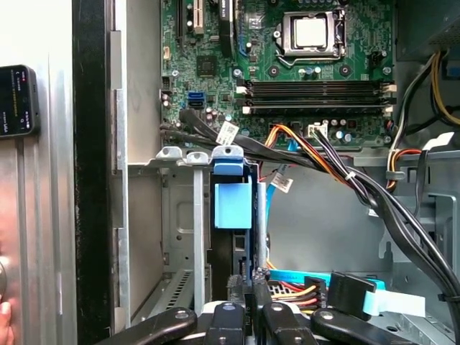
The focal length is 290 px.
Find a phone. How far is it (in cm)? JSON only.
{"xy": [19, 114], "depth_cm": 31.4}
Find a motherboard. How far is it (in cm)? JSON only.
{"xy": [305, 65], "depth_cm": 29.9}
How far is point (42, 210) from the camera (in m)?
0.329
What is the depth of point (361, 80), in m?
0.293
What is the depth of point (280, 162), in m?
0.252
